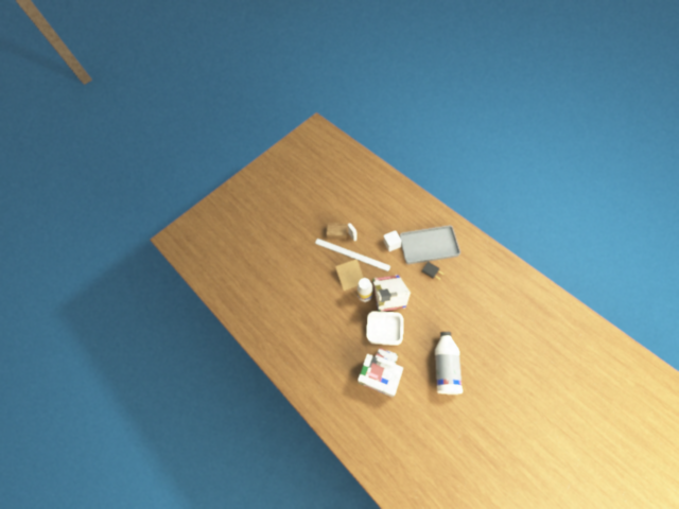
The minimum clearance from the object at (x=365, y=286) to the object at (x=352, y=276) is 1.4 centimeters.
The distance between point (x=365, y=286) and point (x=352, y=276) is 11.1 centimeters.
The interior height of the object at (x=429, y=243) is 1.4 centimeters.
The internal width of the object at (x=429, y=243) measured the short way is 10.1 centimeters.
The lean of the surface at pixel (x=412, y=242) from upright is 90°.
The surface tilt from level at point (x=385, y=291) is 49°.
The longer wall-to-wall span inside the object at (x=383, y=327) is 9.1 centimeters.
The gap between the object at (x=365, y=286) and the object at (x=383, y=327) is 4.4 centimeters.
